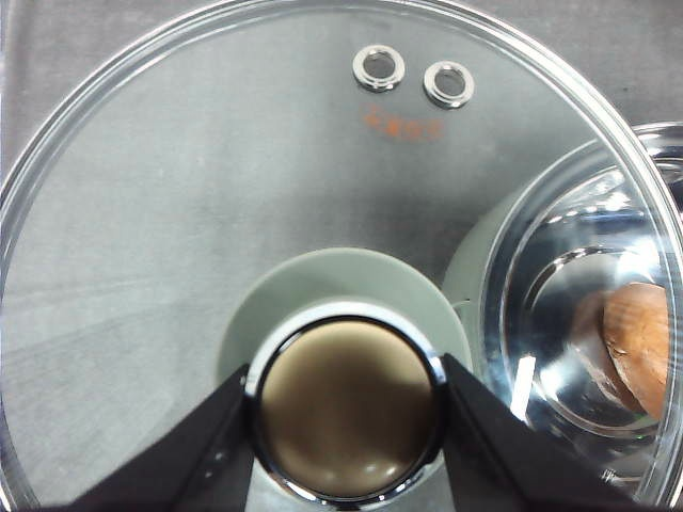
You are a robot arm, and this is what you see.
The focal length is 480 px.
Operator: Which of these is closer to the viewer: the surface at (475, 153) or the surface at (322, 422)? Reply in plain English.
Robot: Out of the surface at (475, 153) and the surface at (322, 422), closest to the camera is the surface at (322, 422).
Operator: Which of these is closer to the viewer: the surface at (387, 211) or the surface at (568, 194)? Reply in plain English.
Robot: Out of the surface at (387, 211) and the surface at (568, 194), closest to the camera is the surface at (568, 194).
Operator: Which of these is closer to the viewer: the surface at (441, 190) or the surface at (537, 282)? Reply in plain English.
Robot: Out of the surface at (441, 190) and the surface at (537, 282), closest to the camera is the surface at (537, 282).
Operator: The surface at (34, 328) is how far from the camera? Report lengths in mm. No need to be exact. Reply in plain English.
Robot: The surface at (34, 328) lies at roughly 406 millimeters from the camera.
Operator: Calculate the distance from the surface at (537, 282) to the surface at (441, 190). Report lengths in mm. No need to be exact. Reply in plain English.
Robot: The surface at (441, 190) lies at a distance from the surface at (537, 282) of about 115 millimeters.
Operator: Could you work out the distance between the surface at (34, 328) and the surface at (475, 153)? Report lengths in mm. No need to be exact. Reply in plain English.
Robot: The surface at (34, 328) and the surface at (475, 153) sit about 403 millimeters from each other.
